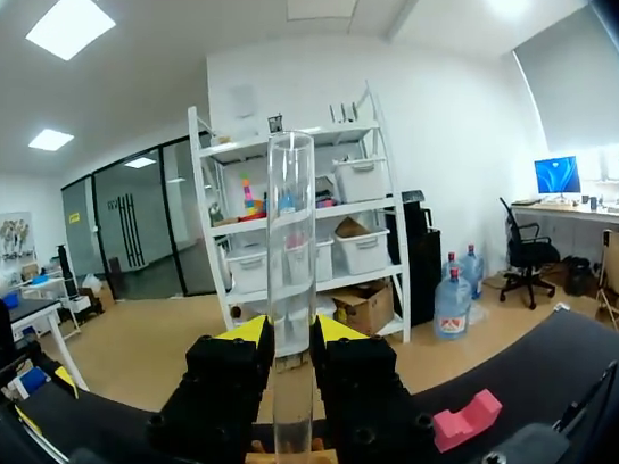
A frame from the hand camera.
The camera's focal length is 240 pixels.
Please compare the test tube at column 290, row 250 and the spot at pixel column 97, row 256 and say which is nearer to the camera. test tube at column 290, row 250
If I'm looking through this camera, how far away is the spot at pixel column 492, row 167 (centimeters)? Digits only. 182.6
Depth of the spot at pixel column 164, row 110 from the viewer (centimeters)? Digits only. 252.7
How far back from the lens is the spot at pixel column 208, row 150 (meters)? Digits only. 1.268
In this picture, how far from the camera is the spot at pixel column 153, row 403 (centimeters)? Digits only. 101.1
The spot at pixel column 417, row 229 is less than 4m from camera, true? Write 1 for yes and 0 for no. 1
